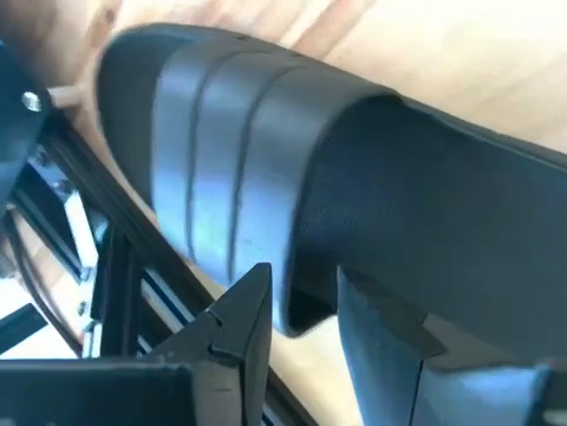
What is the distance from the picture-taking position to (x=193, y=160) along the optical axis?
0.141 meters

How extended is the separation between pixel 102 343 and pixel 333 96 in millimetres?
163

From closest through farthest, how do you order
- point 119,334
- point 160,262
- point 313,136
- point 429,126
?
point 313,136 < point 429,126 < point 119,334 < point 160,262

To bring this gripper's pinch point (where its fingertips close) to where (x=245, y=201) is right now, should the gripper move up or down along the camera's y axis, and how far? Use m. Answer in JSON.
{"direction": "up", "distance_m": 0.024}

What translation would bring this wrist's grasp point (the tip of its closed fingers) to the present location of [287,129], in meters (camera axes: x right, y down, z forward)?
(-0.007, -0.046, 0.009)

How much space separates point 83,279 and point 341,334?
0.164m

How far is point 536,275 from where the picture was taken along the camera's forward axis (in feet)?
0.496

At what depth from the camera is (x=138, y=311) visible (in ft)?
0.702

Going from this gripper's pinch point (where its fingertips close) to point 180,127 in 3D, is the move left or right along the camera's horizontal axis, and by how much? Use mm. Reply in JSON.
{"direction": "left", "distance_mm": 46}

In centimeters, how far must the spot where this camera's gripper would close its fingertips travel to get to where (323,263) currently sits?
7.9

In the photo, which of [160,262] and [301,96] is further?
[160,262]

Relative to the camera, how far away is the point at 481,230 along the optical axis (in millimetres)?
154

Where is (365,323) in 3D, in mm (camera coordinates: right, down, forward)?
(17, 24, 82)

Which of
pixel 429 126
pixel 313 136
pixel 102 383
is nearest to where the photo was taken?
pixel 102 383

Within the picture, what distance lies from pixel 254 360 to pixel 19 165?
233 millimetres

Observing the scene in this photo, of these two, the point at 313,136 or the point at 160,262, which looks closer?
the point at 313,136

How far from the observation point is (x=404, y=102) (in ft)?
0.478

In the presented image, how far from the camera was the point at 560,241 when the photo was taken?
144 mm

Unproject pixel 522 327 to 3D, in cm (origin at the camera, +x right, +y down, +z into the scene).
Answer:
(10.0, 4.8, 16.0)

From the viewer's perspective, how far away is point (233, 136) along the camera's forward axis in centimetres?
12.8

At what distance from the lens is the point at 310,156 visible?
116mm

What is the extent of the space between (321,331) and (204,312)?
15.8 centimetres

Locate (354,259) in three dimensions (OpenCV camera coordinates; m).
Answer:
(0.033, 0.022, 0.181)

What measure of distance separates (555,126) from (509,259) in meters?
0.053

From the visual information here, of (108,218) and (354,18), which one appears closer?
(354,18)

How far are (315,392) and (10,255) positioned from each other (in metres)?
0.283

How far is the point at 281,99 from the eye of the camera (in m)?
0.121
